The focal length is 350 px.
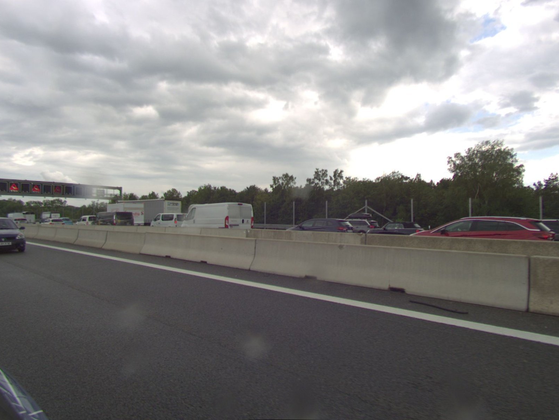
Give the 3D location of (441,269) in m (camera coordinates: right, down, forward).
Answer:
(2.82, 1.00, 6.02)

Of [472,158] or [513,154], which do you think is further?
[472,158]

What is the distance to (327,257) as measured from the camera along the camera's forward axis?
24.9 feet

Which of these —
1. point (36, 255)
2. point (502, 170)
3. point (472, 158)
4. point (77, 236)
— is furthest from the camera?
point (472, 158)

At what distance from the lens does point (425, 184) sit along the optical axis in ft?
223

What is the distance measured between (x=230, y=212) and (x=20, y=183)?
6812cm

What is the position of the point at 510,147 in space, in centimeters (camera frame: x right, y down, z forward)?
(3525, -920, 5276)

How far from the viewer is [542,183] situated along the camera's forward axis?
78.3 metres

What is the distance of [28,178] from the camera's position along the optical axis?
68.5 meters

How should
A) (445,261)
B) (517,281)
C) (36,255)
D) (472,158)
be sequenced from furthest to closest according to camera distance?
(472,158), (36,255), (445,261), (517,281)

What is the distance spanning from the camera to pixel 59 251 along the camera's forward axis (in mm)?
13806

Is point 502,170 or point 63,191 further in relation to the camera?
point 63,191

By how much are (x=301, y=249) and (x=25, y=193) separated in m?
78.0

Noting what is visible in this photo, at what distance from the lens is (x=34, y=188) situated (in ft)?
228

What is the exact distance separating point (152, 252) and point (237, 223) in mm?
6846

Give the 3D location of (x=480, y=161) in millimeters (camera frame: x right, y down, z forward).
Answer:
(34976, -8165, 60232)

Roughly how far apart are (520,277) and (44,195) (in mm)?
82714

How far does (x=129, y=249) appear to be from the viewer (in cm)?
1345

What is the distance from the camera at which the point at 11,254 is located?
12.8 m

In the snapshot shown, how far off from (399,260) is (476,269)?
1.30 meters

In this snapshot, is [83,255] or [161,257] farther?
[83,255]

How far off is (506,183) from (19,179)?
85.7 m

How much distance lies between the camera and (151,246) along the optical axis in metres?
12.6
